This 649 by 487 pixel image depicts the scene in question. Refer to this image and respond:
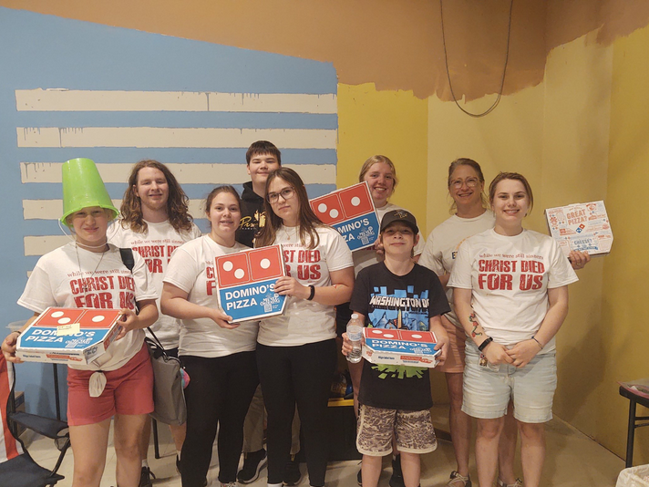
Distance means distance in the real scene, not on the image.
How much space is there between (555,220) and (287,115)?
6.65ft

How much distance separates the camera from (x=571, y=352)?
325 cm

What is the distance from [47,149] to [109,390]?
2158 millimetres

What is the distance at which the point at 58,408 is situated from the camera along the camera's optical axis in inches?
110

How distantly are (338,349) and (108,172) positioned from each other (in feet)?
6.98

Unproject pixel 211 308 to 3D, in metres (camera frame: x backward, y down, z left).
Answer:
(-2.03, 0.30, 0.52)

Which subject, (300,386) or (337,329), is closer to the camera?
(300,386)

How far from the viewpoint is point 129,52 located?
3213 mm

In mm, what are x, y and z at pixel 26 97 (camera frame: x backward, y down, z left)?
(-3177, -1046, 2129)

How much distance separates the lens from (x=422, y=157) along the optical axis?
11.5 feet

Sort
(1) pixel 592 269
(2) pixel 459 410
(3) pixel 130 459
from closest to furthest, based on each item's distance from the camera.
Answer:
(3) pixel 130 459 < (2) pixel 459 410 < (1) pixel 592 269

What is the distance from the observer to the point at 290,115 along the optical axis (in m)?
3.38

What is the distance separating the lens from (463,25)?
11.3ft

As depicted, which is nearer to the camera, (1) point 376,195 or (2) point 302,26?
(1) point 376,195

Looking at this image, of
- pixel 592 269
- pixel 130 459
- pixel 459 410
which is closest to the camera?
pixel 130 459

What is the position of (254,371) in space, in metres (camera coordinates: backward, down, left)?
(-2.16, 0.63, 0.34)

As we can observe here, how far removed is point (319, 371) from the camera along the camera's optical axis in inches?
82.3

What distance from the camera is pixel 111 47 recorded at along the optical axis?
3.20 metres

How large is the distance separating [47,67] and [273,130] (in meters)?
1.65

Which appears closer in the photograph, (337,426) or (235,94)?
(337,426)

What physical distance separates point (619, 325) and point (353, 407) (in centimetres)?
180

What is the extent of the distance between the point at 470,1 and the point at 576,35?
0.82m

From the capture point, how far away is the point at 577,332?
3.19 meters
